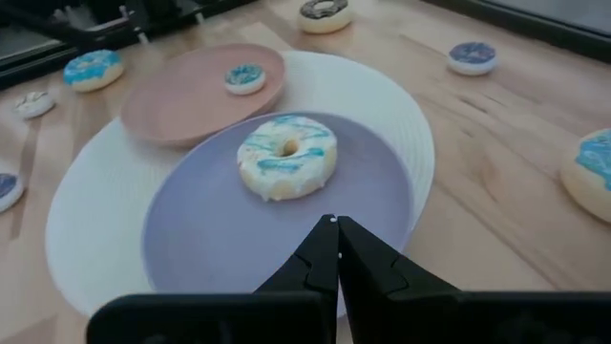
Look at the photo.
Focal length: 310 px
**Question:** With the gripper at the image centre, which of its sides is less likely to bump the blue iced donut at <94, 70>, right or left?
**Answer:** Right.

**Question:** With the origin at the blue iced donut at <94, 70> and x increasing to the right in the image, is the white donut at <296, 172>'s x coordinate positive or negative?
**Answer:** Positive.

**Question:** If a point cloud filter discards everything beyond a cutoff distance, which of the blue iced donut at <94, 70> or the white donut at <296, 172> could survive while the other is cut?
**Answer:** The white donut.

